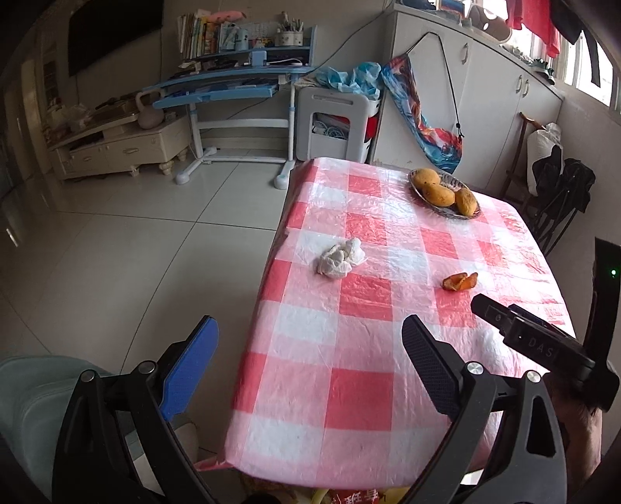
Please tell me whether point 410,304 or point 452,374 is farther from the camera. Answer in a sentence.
Comparing point 410,304 with point 452,374, the object at greater depth is point 410,304.
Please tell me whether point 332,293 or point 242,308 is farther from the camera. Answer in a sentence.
Comparing point 332,293 with point 242,308, the object at greater depth is point 242,308.
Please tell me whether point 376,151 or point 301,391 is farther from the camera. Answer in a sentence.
Comparing point 376,151 with point 301,391, the object at greater depth is point 376,151.
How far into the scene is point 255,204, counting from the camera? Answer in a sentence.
From the viewpoint of this photo, point 255,204 is 103.3 centimeters away.
